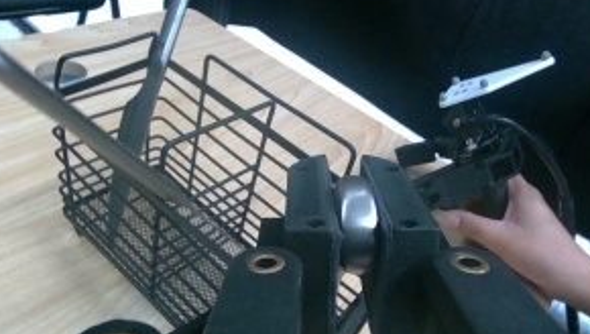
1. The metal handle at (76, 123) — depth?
Close to 5.4 in.
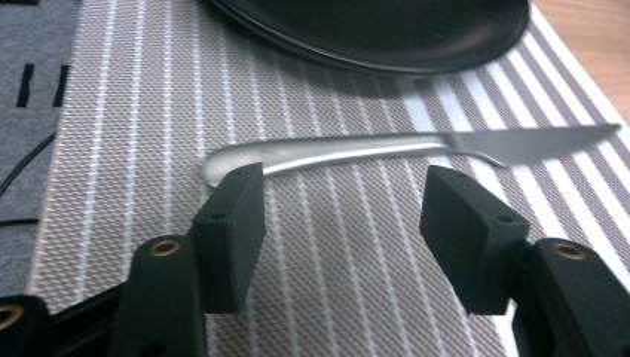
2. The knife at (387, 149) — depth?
Close to 5.8 in.
